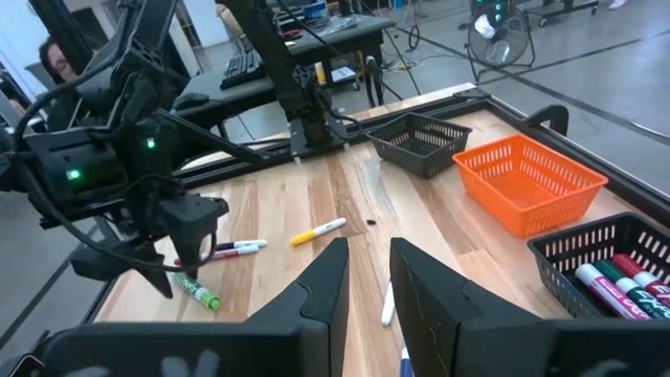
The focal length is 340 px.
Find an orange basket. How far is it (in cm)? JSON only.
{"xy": [536, 189], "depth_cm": 47.4}
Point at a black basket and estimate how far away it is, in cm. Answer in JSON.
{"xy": [417, 141], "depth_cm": 66.3}
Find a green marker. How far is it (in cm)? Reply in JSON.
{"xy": [205, 296], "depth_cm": 43.4}
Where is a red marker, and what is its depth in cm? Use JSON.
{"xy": [645, 279], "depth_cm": 31.1}
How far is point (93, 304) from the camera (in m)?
0.497
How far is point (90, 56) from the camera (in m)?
0.582
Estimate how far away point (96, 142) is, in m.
0.335
